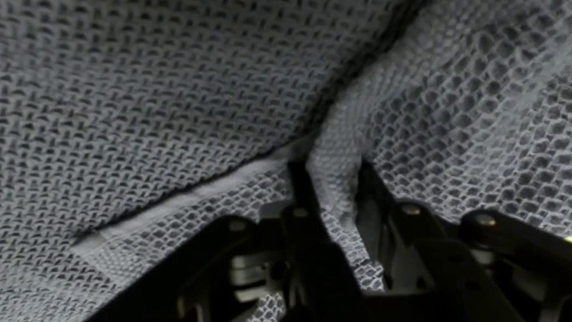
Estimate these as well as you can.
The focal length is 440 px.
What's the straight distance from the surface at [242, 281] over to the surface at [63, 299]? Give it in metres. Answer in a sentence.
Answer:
From the surface at [242, 281] to the surface at [63, 299] it is 0.135 metres.
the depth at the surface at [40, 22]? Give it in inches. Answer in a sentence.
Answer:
The depth of the surface at [40, 22] is 4.4 inches.
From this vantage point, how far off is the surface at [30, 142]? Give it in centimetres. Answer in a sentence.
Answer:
Relative to the camera, the surface at [30, 142] sits at a depth of 14.3 centimetres.
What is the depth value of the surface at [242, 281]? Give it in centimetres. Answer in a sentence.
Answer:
The depth of the surface at [242, 281] is 11.8 centimetres.
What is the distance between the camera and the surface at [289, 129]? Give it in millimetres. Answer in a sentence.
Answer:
The distance from the camera to the surface at [289, 129] is 159 millimetres.
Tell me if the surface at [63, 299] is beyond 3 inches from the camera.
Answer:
yes
